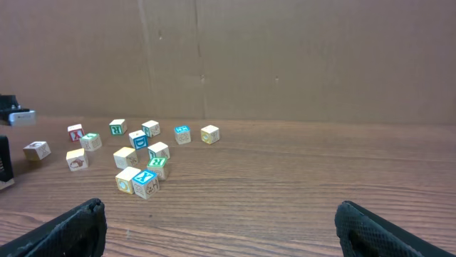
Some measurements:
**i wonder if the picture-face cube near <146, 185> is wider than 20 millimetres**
yes

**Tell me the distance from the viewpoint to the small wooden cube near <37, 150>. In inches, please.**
approx. 18.9 inches

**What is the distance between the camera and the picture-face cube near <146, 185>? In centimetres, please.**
approx. 36.1 centimetres

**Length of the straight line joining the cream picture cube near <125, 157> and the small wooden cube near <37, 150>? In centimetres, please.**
approx. 21.3 centimetres

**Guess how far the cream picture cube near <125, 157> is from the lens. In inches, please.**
approx. 17.1 inches

